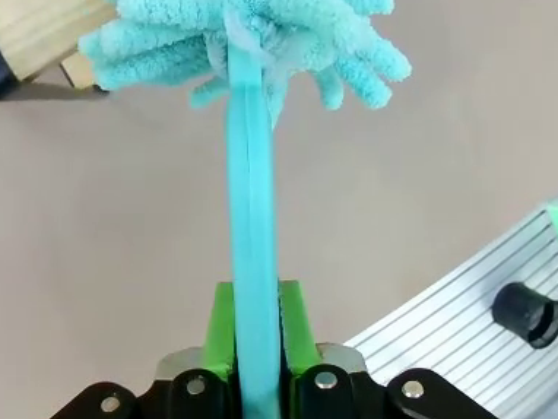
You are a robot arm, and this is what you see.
Depth to point [162, 238], please. Use a full sentence.
Answer: In this image, the depth of point [162, 238] is roughly 52.8 centimetres.
How far from the camera would you say point [539, 43] is? Use a full sentence.
Answer: The photo places point [539, 43] at a depth of 59.2 centimetres.
what is distance between point [162, 238] and point [539, 43]
Use a full sentence.
Answer: The distance of point [162, 238] from point [539, 43] is about 51.4 centimetres.
